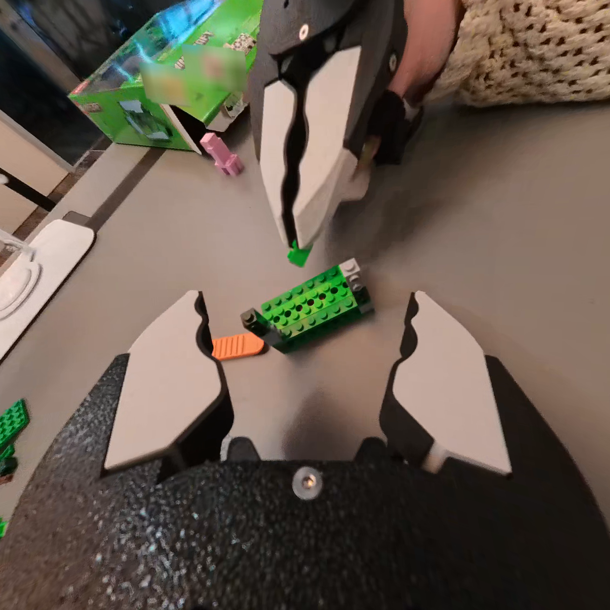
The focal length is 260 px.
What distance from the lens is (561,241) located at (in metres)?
0.138

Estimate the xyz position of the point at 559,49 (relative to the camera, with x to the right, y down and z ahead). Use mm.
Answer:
(143, -144, 144)

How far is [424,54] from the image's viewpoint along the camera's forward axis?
0.138 meters

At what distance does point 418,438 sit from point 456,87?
23.0 centimetres

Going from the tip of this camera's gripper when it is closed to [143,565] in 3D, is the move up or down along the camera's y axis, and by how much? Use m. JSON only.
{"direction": "down", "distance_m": 0.050}

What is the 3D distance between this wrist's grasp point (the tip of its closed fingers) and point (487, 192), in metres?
0.135

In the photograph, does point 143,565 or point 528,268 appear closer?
point 143,565

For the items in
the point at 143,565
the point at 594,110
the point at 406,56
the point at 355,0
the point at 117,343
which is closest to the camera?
the point at 143,565

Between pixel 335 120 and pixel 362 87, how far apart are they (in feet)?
0.053

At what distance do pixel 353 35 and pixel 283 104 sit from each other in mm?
46

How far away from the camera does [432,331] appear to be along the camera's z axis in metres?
0.094

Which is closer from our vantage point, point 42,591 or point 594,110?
point 42,591

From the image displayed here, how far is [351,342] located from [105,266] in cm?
30.2

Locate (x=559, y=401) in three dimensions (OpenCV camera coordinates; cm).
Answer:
(11.1, 4.2, 11.1)

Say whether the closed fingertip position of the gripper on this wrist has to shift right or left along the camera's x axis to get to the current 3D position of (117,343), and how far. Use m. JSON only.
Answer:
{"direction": "left", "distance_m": 0.169}

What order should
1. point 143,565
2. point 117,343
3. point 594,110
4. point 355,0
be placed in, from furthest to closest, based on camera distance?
point 117,343 → point 594,110 → point 355,0 → point 143,565

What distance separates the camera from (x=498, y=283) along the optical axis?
0.459 feet

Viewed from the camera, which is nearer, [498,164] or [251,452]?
[251,452]

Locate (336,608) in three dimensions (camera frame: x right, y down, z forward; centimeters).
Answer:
(0.4, 4.3, 3.6)

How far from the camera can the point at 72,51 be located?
243.1 cm

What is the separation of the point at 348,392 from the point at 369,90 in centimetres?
14.6

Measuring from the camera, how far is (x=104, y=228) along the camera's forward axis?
0.337 m

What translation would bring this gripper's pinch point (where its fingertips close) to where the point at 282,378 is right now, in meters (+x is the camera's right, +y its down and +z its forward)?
(-0.015, 0.055, 0.018)

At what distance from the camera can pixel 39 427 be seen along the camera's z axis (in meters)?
0.220

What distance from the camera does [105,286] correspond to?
0.909 feet

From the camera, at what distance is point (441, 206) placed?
6.80 inches

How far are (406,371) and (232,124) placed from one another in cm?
37.8
